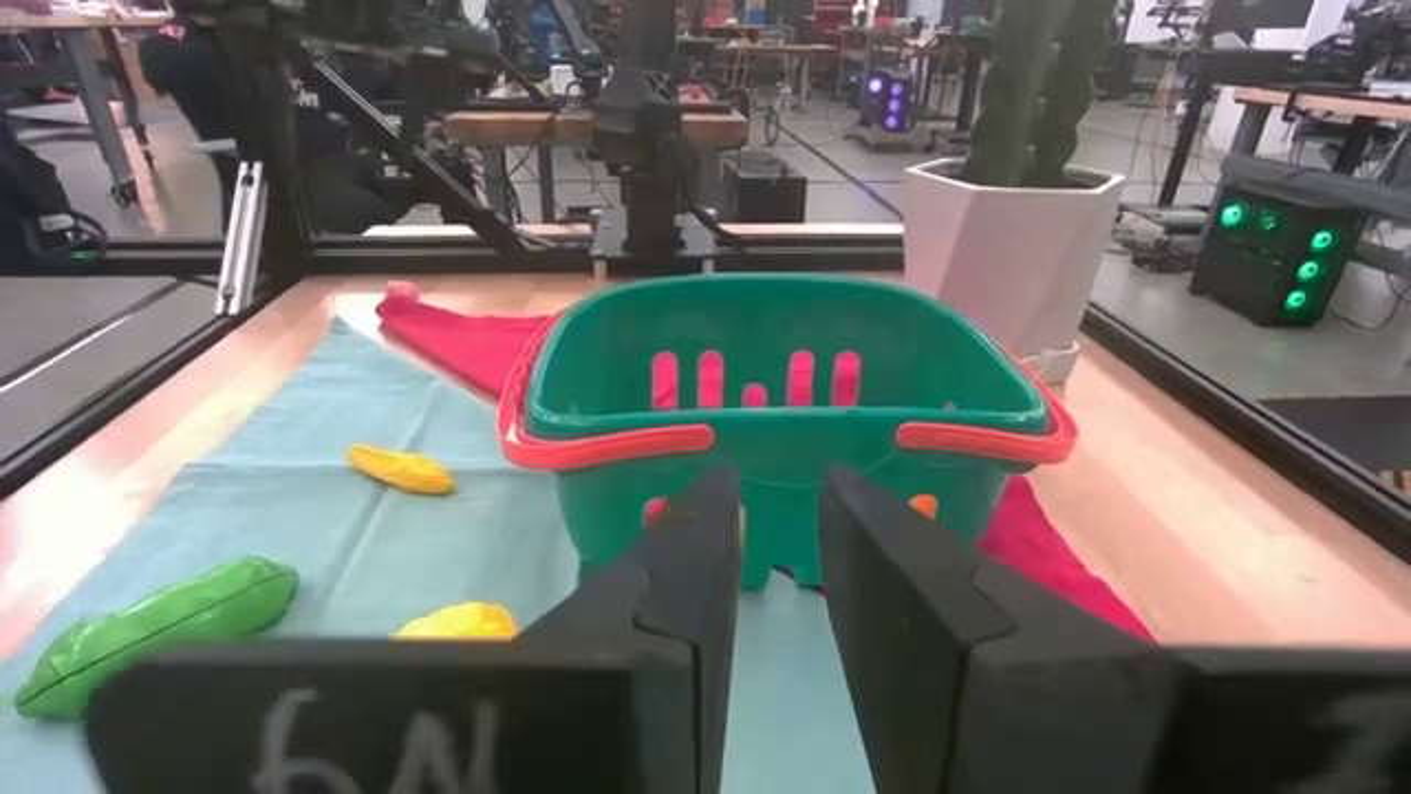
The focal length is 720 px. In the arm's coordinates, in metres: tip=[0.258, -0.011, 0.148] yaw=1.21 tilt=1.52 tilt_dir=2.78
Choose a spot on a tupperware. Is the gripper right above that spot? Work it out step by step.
Tupperware: at (772, 420)
Where the gripper would land: below the picture
Offset right in the picture ≈ 0.014 m
Offset up in the picture ≈ 0.140 m
Picture right, in the arm's axes = (cos(yaw), sin(yaw)) = (cos(1.21), sin(1.21)) = (0.353, 0.936)
Picture up, in the arm's axes = (-sin(yaw), cos(yaw)) = (-0.936, 0.353)
Move = offset right × picture right + offset up × picture up = 0.014 × (0.353, 0.936) + 0.140 × (-0.936, 0.353) = (-0.126, 0.063) m
Target = tip + move = (0.258, -0.011) + (-0.126, 0.063) = (0.132, 0.052) m
Distance to move = √((-0.126)² + 0.063²) = 0.141 m
Lined up (within 0.02 m)? 0.141 ≥ 0.02, so no
